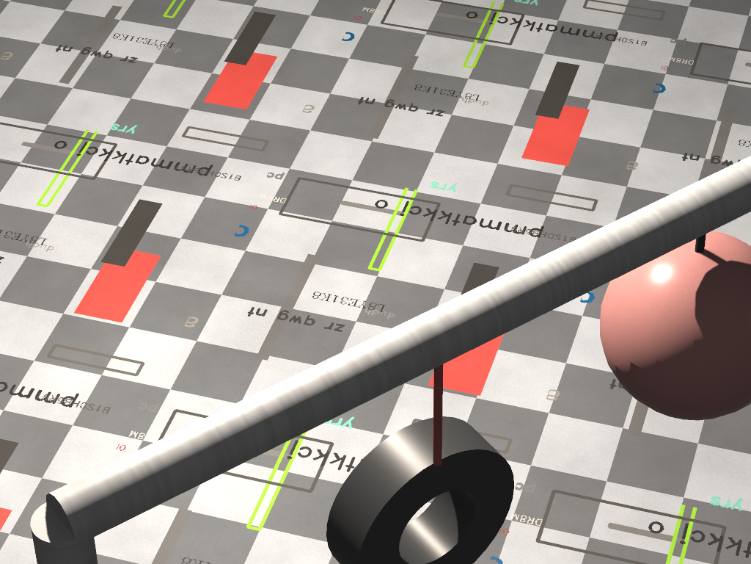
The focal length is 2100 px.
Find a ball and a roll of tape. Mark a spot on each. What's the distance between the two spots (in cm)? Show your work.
Ball: pixel (683, 330), depth ≈ 70.6 cm
Roll of tape: pixel (411, 483), depth ≈ 69.3 cm
Difference in the image plane ≈ 10.5 cm
Depth difference = 70.6 − 69.3 = 1.3 cm
Distance = √(difference in the image plane² + depth difference²) = √(10.5² + 1.3²) = 10.6 cm
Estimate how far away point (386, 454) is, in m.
0.700
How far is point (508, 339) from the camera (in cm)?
99.4
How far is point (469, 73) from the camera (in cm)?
115.6
